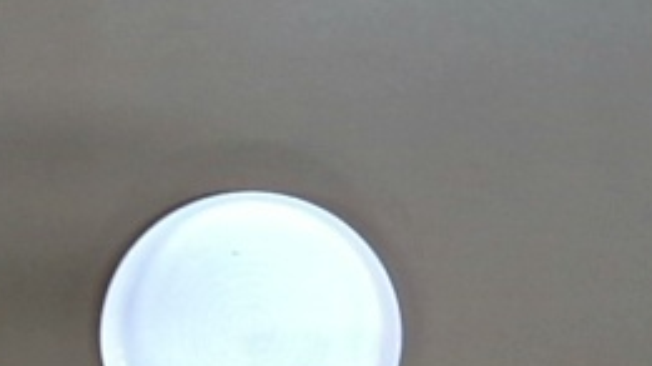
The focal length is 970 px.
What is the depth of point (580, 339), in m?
0.613
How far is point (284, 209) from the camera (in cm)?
59.7
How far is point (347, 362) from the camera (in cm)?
61.4
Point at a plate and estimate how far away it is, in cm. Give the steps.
Location: (249, 297)
Edge pixels: (101, 335), (399, 335)
Apparent span = 399 - 101 = 298 px
Real span ≈ 18.5 cm
Distance = focal length × real span / apparent span = 970 × 18.5 / 298 = 60.2 cm
